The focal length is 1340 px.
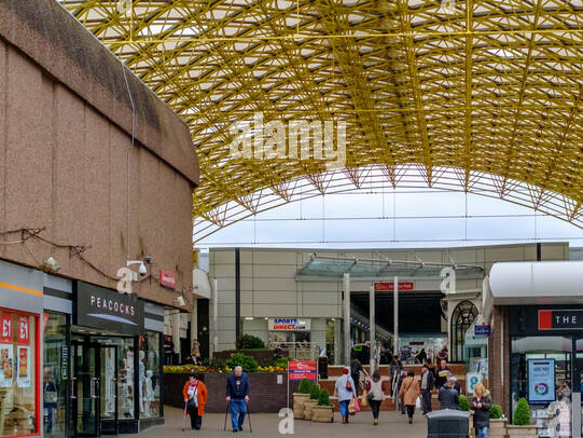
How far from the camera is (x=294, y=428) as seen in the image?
32359mm

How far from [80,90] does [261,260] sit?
2084 inches

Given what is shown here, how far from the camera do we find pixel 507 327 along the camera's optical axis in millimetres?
29630

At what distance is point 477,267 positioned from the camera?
79.7m

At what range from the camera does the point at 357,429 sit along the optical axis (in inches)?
1260

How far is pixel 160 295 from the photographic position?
3538 centimetres

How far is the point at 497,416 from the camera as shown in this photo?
2497 cm

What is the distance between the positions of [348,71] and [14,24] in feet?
123

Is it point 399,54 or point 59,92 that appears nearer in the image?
point 59,92

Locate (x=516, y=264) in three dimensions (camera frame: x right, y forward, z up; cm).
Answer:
(485, 2884, -98)

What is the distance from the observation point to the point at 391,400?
45.2m

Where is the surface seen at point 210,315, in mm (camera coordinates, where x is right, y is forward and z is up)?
(-4759, 78868, -5672)

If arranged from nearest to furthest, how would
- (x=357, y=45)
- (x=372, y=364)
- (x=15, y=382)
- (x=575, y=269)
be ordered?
1. (x=15, y=382)
2. (x=575, y=269)
3. (x=372, y=364)
4. (x=357, y=45)

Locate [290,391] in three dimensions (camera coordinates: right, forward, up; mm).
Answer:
(-35, 43277, -5541)

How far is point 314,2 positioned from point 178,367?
559 inches

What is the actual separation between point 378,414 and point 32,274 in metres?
14.7

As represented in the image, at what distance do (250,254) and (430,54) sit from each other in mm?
26607

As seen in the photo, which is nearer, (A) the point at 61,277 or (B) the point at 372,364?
(A) the point at 61,277

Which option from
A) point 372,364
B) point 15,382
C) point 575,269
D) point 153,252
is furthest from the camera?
point 372,364

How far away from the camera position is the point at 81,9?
45.1m

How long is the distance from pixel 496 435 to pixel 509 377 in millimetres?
5096

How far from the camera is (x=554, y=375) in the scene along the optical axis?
29.3m

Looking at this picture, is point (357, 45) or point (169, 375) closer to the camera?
point (169, 375)
